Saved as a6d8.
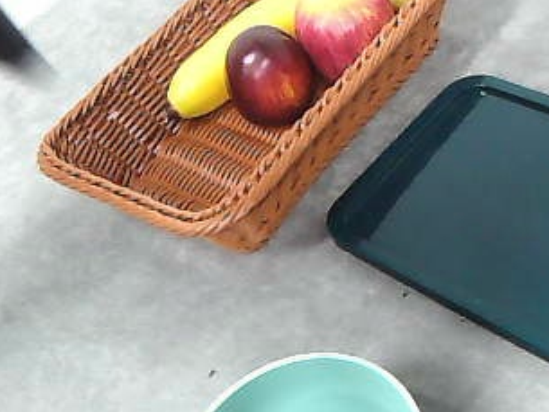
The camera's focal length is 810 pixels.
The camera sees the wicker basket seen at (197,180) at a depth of 22.8 inches.
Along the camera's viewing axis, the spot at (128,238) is 22.9 inches out.
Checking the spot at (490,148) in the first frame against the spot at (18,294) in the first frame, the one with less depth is the spot at (490,148) in the first frame.
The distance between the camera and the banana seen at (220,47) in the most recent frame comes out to 23.6 inches.
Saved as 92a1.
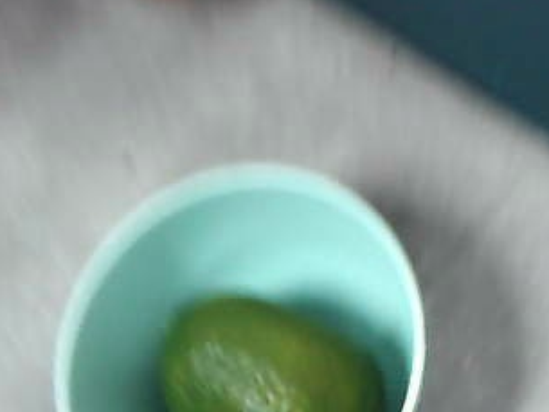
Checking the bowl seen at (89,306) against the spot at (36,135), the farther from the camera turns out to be the spot at (36,135).
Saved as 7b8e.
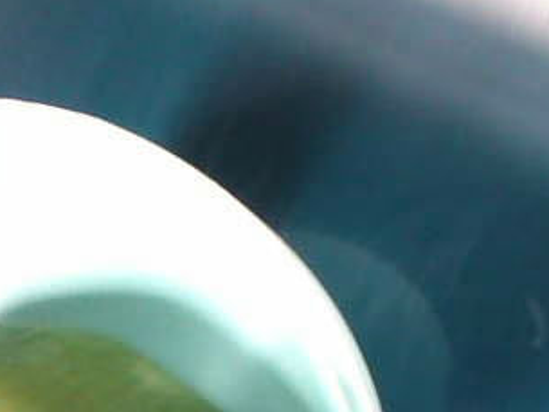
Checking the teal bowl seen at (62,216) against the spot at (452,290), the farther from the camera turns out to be the spot at (452,290).
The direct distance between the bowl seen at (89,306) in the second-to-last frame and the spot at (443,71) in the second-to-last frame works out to 6.2 inches.
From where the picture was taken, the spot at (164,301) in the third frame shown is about 5.8 inches away.
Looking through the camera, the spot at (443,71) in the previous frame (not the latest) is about 12.5 inches away.
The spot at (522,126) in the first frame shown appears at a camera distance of 20.0 inches.
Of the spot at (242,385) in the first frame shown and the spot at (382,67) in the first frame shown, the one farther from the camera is the spot at (382,67) in the first frame shown.
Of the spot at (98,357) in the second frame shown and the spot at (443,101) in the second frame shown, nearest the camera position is the spot at (98,357) in the second frame shown.
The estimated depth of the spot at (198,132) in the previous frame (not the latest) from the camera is 13.9 inches.
